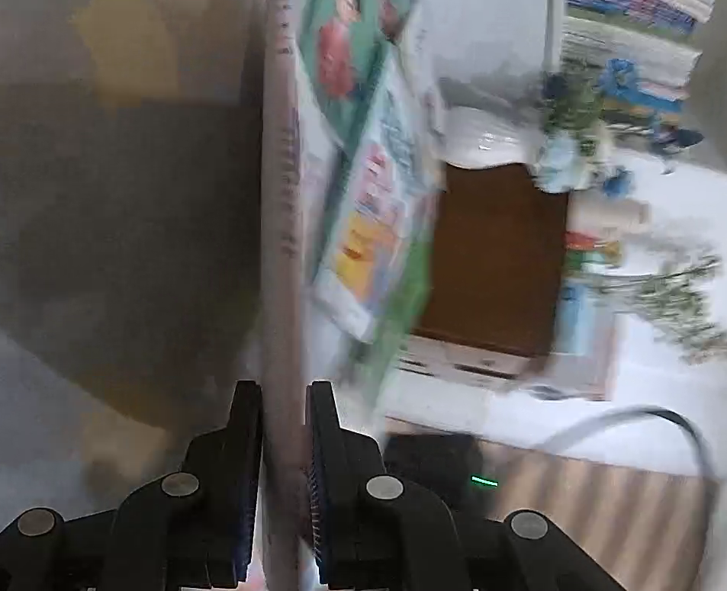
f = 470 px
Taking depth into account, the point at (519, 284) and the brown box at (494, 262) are 0.05 m apart.
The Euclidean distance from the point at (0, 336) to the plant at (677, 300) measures 1.29 m.
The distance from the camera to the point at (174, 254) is 0.17 m.
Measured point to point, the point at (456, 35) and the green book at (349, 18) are 0.35 m apart.
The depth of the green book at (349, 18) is 0.29 m.
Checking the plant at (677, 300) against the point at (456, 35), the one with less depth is the point at (456, 35).
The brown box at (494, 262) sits 0.75 m from the camera.
